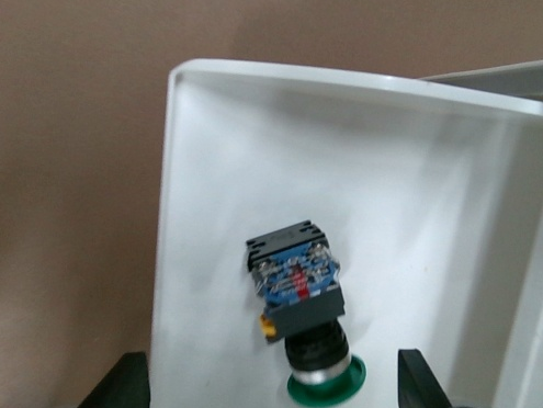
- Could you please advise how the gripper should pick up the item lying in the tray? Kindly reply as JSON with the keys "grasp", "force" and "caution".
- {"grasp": "close the jaws on opposite sides of the rigid body", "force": "gentle but firm", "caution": "avoid pressing on the exposed screw terminals"}
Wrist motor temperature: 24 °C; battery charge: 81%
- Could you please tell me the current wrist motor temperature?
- The wrist motor temperature is 24 °C.
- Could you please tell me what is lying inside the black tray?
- The tray is white; it holds a push-button switch.
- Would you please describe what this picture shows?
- A push-button switch with a green end and a blue and black body lies in a white tray on a brown surface, with dark gripper fingers at the bottom edge.
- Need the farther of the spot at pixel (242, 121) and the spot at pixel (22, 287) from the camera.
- The spot at pixel (22, 287)
